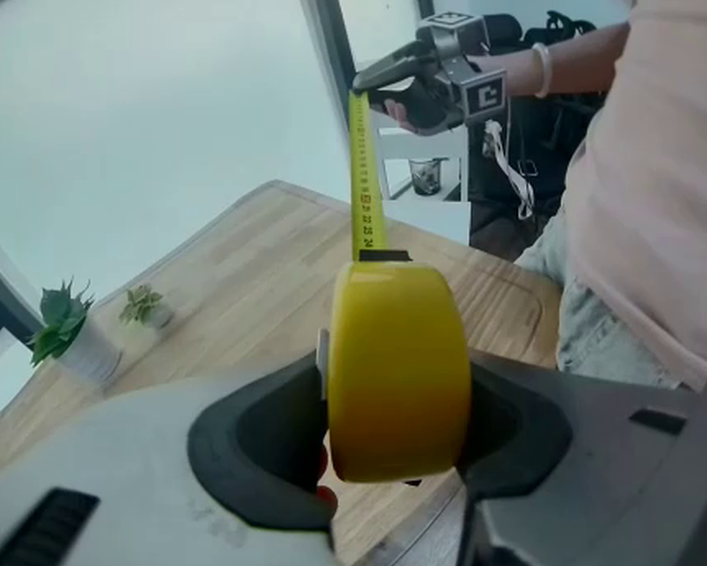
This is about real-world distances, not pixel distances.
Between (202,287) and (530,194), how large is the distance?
3.840ft

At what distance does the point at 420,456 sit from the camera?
7.3cm

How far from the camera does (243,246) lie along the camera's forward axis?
1.632 feet

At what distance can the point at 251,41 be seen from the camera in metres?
0.655

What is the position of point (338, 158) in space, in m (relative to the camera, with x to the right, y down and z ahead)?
(-0.089, -0.666, 1.217)

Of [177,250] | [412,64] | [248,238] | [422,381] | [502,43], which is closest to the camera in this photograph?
[422,381]

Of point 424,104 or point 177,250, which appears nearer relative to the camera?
point 424,104

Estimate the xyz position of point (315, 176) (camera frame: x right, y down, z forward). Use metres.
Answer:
(-0.203, -0.543, 1.188)

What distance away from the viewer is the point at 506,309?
273 millimetres

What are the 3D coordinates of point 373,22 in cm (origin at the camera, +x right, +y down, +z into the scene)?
(7.5, -135.0, 84.9)

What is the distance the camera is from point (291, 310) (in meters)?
0.358

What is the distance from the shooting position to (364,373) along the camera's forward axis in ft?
0.240

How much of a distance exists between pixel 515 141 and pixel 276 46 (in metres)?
1.249

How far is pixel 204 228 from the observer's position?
0.609 m

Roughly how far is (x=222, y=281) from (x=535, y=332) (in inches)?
19.38

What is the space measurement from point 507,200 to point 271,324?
43.67 inches

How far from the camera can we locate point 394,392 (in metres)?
0.071

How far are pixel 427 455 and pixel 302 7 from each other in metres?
1.385

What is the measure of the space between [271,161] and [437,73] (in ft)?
3.120

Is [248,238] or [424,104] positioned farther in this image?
[248,238]

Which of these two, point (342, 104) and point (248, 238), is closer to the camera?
point (248, 238)

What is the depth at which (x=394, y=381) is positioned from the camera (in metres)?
0.071

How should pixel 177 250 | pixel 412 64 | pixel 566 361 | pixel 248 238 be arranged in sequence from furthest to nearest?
pixel 177 250, pixel 248 238, pixel 412 64, pixel 566 361
